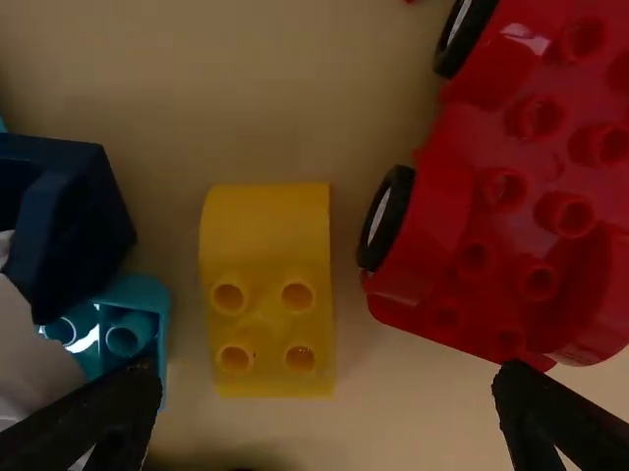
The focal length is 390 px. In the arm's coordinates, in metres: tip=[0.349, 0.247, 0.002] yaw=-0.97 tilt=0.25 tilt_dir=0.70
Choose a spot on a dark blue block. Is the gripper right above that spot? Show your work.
Dark blue block: at (62, 203)
Going straight down, the gripper lands at: (324, 373)
Gap right in the image: about -0.053 m
Gap up in the image: about 0.045 m
Image right, in the arm's axes = (cos(yaw), sin(yaw)) = (cos(-0.97), sin(-0.97)) = (0.565, -0.825)
Image up, in the arm's axes = (-sin(yaw), cos(yaw)) = (0.825, 0.565)
Move = gap right * image right + gap up * image up = -0.053 * (0.565, -0.825) + 0.045 * (0.825, 0.565) = (0.007, 0.069) m
Target = tip + move = (0.349, 0.247) + (0.007, 0.069) = (0.356, 0.316) m
Length of the move = sqrt(0.007^2 + 0.069^2) = 0.069 m
Lined up (within 0.02 m)? 0.069 >= 0.02, so no
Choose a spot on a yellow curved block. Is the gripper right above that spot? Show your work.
Yellow curved block: at (265, 233)
Going straight down, the gripper lands at: (324, 373)
Gap right in the image: about -0.013 m
Gap up in the image: about 0.036 m
Image right, in the arm's axes = (cos(yaw), sin(yaw)) = (cos(-0.97), sin(-0.97)) = (0.565, -0.825)
Image up, in the arm's axes = (-sin(yaw), cos(yaw)) = (0.825, 0.565)
Move = gap right * image right + gap up * image up = -0.013 * (0.565, -0.825) + 0.036 * (0.825, 0.565) = (0.022, 0.031) m
Target = tip + move = (0.349, 0.247) + (0.022, 0.031) = (0.371, 0.278) m
Length of the move = sqrt(0.022^2 + 0.031^2) = 0.038 m
Lined up (within 0.02 m)? 0.038 >= 0.02, so no
